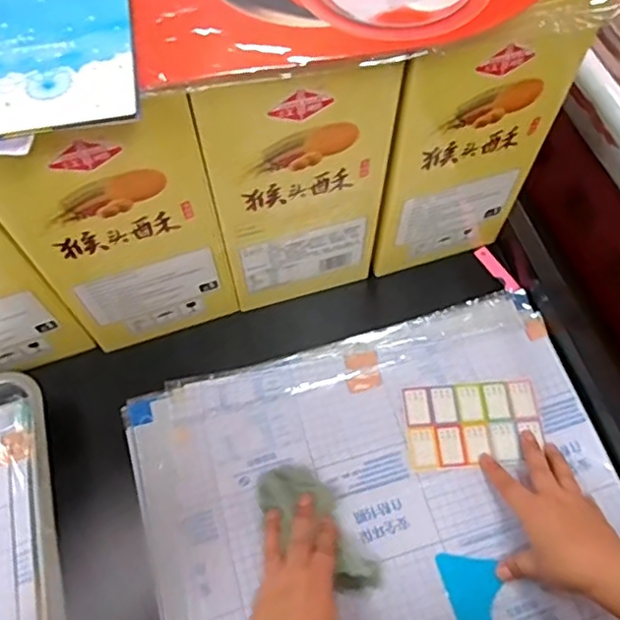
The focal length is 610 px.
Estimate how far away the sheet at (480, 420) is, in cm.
65.0
